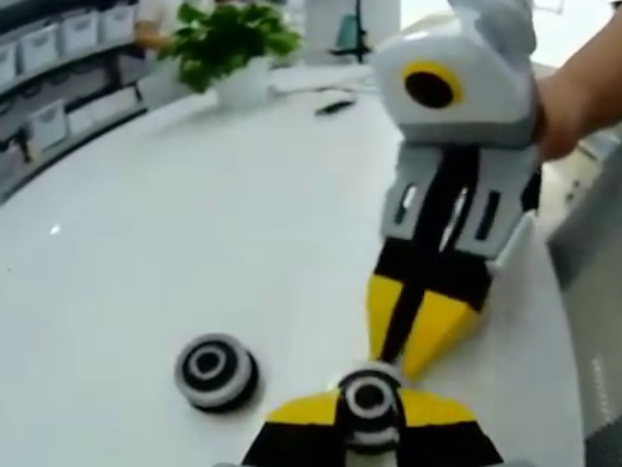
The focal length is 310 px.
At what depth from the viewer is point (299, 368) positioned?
152 mm

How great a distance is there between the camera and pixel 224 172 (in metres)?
0.385

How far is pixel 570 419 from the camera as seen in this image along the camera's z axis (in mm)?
93

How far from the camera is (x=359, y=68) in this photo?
4.394ft

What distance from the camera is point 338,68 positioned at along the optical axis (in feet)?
4.640

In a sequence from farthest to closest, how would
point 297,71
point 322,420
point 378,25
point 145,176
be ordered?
point 378,25, point 297,71, point 145,176, point 322,420

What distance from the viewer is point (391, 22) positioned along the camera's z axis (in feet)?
13.003

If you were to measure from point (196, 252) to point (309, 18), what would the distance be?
5148 mm

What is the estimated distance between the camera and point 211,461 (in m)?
0.111

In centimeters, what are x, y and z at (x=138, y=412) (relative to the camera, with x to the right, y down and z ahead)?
(-10.1, 9.5, 13.3)

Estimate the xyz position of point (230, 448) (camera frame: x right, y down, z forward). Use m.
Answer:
(-0.042, 0.098, 0.117)

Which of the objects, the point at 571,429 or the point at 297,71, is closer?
the point at 571,429

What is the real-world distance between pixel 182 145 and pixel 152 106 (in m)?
0.901

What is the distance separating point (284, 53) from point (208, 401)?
764 mm

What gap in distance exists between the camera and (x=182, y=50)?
600 mm

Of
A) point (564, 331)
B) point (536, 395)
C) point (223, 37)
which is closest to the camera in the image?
point (536, 395)

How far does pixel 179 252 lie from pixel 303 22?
476.4 cm

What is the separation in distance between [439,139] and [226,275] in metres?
0.167

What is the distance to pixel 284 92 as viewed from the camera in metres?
0.873

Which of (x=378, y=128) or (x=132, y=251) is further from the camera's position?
(x=378, y=128)

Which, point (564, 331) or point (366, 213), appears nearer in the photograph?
point (564, 331)

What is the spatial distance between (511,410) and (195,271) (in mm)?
225

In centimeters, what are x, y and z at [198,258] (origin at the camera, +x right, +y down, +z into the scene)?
(-9.2, 1.9, 24.1)
